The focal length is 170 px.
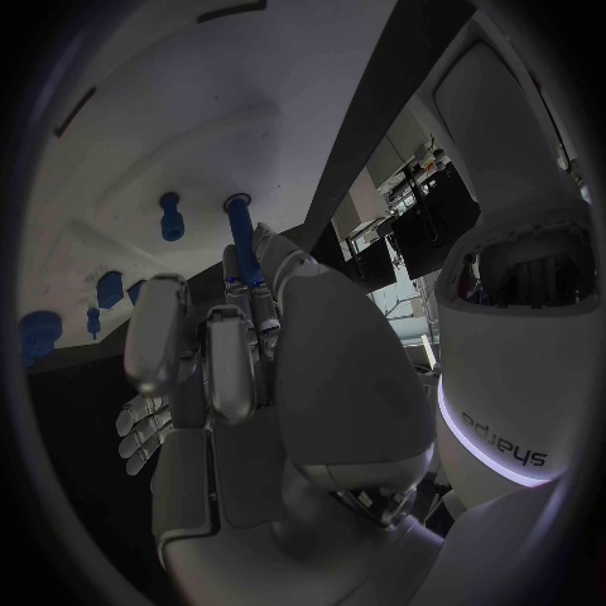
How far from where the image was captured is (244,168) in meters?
0.091

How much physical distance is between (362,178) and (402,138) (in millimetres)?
602

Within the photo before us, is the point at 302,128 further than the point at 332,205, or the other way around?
the point at 332,205

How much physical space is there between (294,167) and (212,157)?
0.069 meters

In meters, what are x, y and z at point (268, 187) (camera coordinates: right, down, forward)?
(-0.024, -0.073, 0.122)

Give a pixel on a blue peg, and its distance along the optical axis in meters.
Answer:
(243,246), 0.117 meters

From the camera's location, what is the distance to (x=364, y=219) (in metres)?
1.217

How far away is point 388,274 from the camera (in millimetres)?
1336

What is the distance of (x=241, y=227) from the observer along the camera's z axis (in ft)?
0.364

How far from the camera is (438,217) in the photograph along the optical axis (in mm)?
726

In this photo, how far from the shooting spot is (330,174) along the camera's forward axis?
0.156 meters

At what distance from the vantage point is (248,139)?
0.073 meters

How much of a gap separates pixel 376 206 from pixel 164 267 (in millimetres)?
1483

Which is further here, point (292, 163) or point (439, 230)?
point (439, 230)

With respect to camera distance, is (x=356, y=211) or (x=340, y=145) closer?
(x=340, y=145)

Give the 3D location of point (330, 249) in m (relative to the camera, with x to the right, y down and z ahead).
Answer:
(0.264, -0.348, 1.360)

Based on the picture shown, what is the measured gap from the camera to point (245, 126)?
0.216 feet
